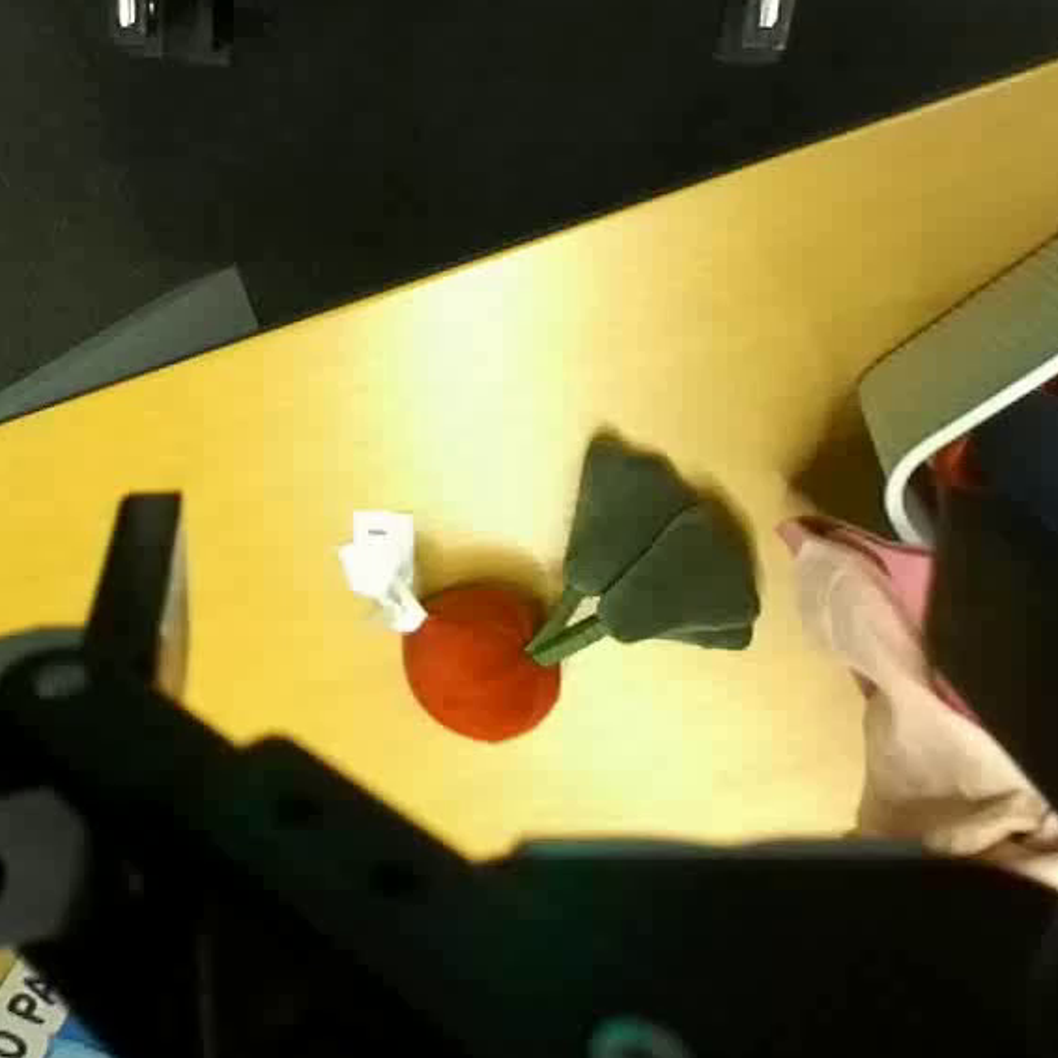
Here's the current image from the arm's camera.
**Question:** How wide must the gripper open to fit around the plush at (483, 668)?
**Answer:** Just about 0.066 meters.

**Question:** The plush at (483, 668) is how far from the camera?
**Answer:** I'd say 0.720 meters.

